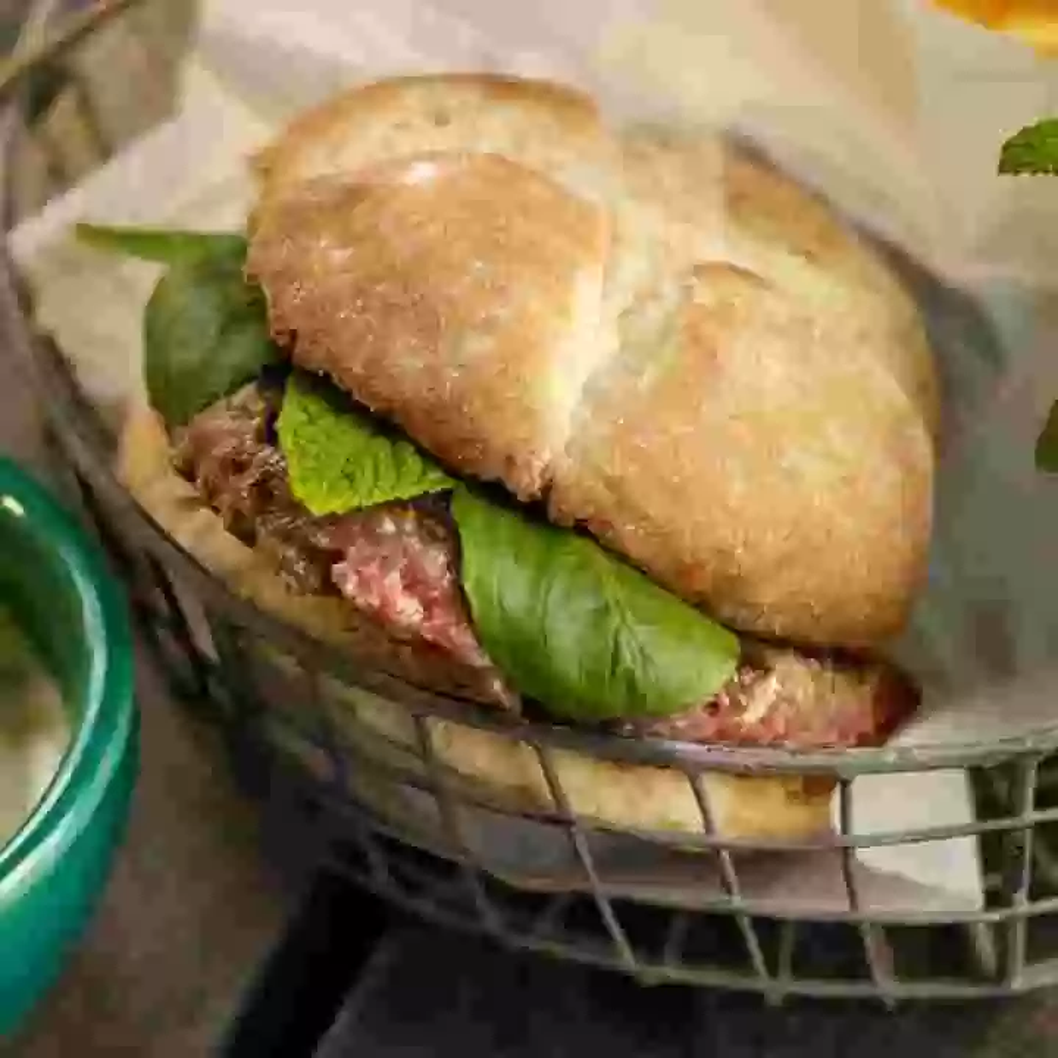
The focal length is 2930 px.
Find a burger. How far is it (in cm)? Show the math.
Position in the image: (553, 432)
Edges: (88, 227), (911, 685)
Span in the image = sqrt((911 - 88)**2 + (685 - 227)**2) = 942 px
Actual span ~ 12.8 cm
Depth = focal length * actual span / span in the image = 2930 * 12.8 / 942 = 39.8 cm
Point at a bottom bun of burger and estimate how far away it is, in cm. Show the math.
Position in the image: (435, 669)
Edges: (118, 469), (817, 833)
Span in the image = sqrt((817 - 118)**2 + (833 - 469)**2) = 788 px
Actual span ~ 11.0 cm
Depth = focal length * actual span / span in the image = 2930 * 11.0 / 788 = 40.9 cm
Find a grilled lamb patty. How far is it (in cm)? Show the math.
Position in the image: (438, 614)
Edges: (180, 468), (873, 744)
Span in the image = sqrt((873 - 180)**2 + (744 - 468)**2) = 746 px
Actual span ~ 10.3 cm
Depth = focal length * actual span / span in the image = 2930 * 10.3 / 746 = 40.5 cm
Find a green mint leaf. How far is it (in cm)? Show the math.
Position in the image: (582, 620)
Edges: (453, 512), (709, 697)
Span in the image = sqrt((709 - 453)**2 + (697 - 512)**2) = 316 px
Actual span ~ 4.1 cm
Depth = focal length * actual span / span in the image = 2930 * 4.1 / 316 = 38.0 cm
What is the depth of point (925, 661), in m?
0.434
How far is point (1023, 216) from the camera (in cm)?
44.3
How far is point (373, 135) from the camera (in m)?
0.433
